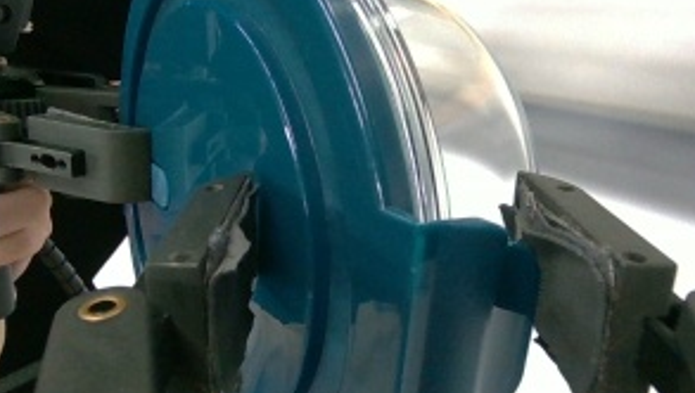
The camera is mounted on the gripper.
Input: Which of the spot at pixel (117, 304) and the spot at pixel (575, 74) is at the front, depth-wise?
Output: The spot at pixel (117, 304)
Input: 100 mm — is the spot at pixel (662, 228) closer than that to the camera? (yes/no)
Output: No
Input: Say how far the spot at pixel (328, 268) is from the spot at pixel (662, 228). Give it in millimeters.
Output: Roughly 214 mm
Input: what depth is the spot at pixel (27, 195) at
Give it in millimeters.
Output: Roughly 232 mm
